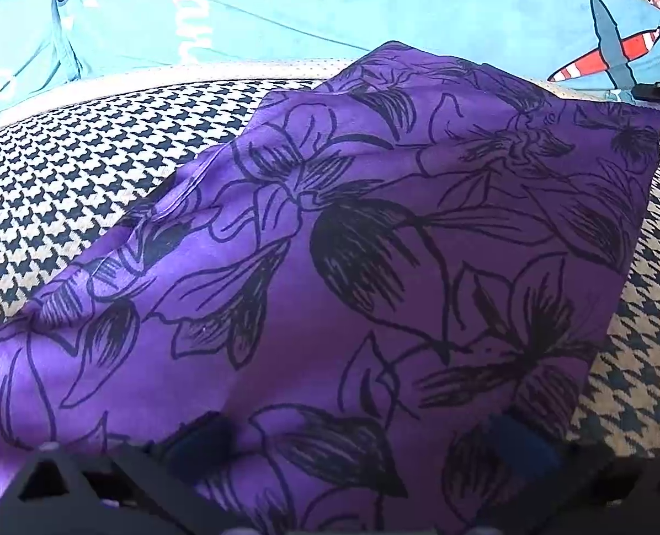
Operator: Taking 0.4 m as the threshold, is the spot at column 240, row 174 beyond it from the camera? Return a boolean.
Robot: false
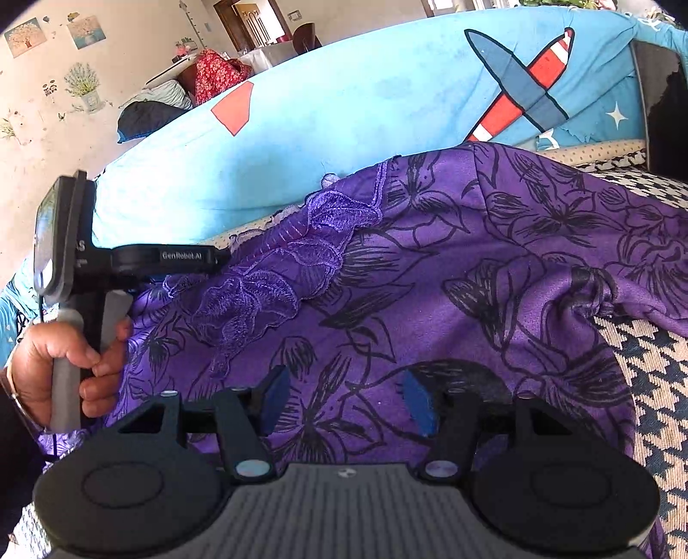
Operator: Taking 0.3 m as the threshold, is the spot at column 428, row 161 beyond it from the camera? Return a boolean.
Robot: false
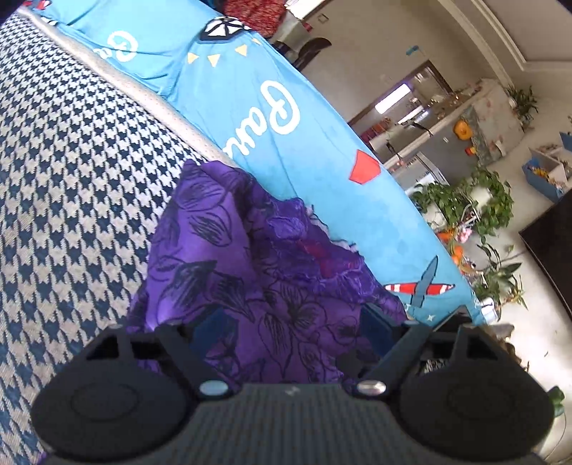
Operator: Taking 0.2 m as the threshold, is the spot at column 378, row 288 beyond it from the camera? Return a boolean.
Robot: true
